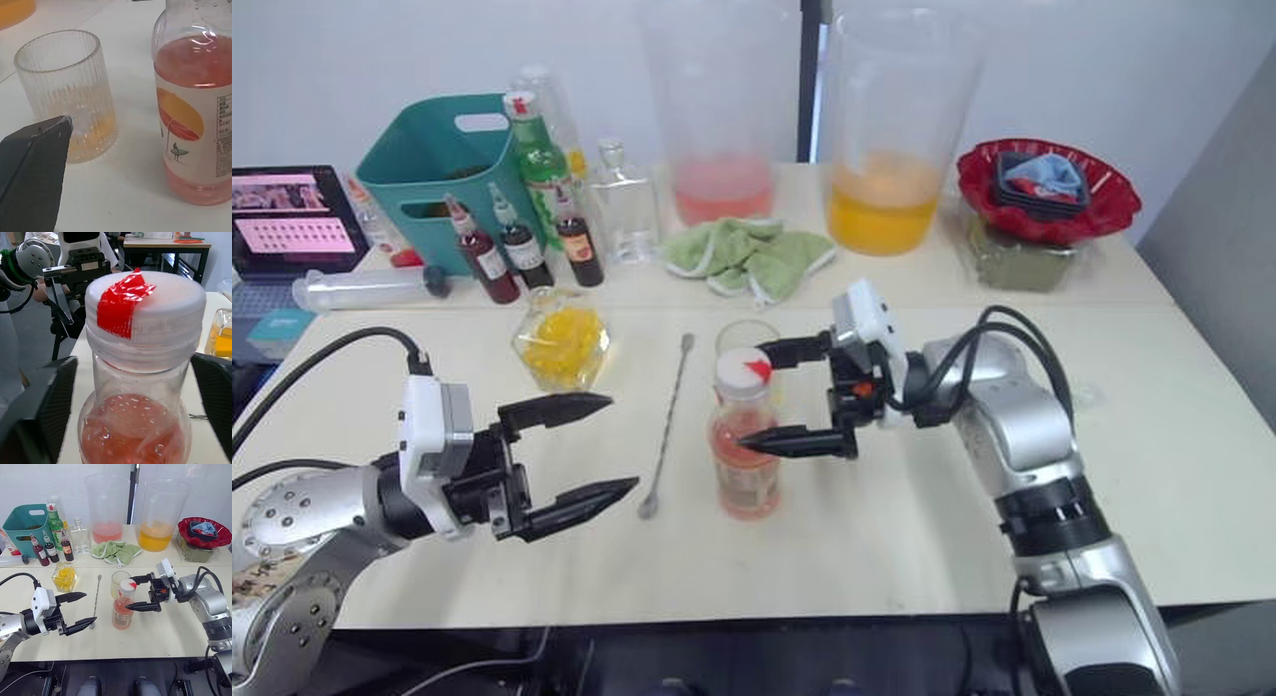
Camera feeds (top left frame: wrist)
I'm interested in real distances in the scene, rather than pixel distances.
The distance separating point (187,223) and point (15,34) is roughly 409 mm.
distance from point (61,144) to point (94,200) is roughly 172 mm
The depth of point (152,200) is 245 mm.
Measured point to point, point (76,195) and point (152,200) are 60 mm apart.
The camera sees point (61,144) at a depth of 92 mm.
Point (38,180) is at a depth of 76 mm.
